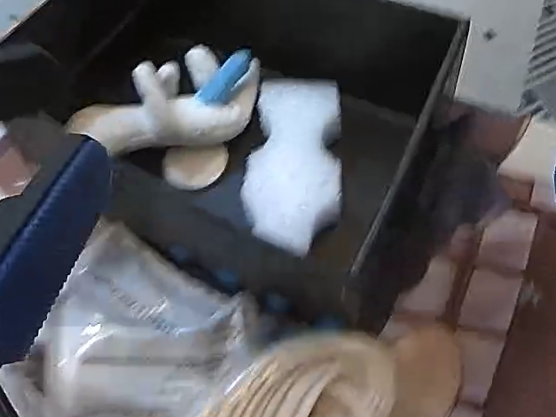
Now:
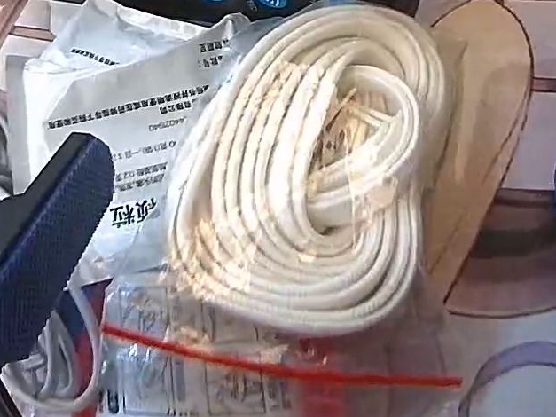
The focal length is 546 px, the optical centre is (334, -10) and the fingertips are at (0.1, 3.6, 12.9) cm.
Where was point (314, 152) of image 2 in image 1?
out of view
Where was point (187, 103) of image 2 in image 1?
[197, 366]
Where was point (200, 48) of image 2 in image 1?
[215, 330]
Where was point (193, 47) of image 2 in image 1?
[209, 330]
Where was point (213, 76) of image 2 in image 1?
[223, 355]
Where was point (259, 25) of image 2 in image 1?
[264, 322]
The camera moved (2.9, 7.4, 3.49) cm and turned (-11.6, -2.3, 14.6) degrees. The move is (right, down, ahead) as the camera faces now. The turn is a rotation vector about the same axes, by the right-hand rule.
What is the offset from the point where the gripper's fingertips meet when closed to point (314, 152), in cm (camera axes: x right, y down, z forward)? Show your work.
Match in image 1: out of view, so can't triangulate
Estimated depth ≈ 11.3 cm
Right of the camera = (x - centre x) * depth / focal length = (314 - 334) * 11.3 / 546 = -0.4 cm
Down from the camera = (y - centre y) * depth / focal length = (152 - (-10)) * 11.3 / 546 = 3.4 cm
From the fingertips = (right, down, depth) - fingertips = (-0.4, 3.4, 11.3) - (0.1, 3.6, 12.9) = (-0.5, -0.2, -1.6) cm
Is that point where the fingertips would close? yes
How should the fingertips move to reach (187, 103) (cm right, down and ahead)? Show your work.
Match in image 1: (197, 366)
Lens distortion: too large to triangulate
Estimated depth ≈ 14.1 cm
Right of the camera = (x - centre x) * depth / focal length = (187 - 334) * 14.1 / 546 = -3.8 cm
Down from the camera = (y - centre y) * depth / focal length = (103 - (-10)) * 14.1 / 546 = 2.9 cm
From the fingertips = (right, down, depth) - fingertips = (-3.8, 2.9, 14.1) - (0.1, 3.6, 12.9) = (-3.9, -0.7, 1.2) cm
Is that point where the fingertips would close? maybe
